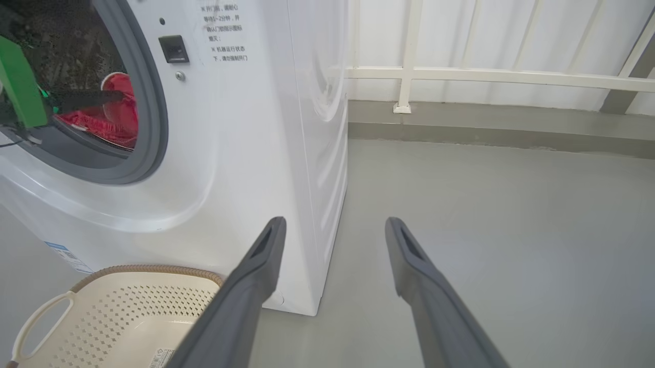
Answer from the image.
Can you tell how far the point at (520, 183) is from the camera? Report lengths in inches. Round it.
27 in.
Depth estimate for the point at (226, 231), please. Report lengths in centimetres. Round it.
32 cm.
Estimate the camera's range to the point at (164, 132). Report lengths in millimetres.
264 mm.
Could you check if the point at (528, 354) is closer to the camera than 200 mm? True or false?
False.
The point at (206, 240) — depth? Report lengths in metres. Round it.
0.34 m.
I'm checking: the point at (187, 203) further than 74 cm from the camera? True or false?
False.
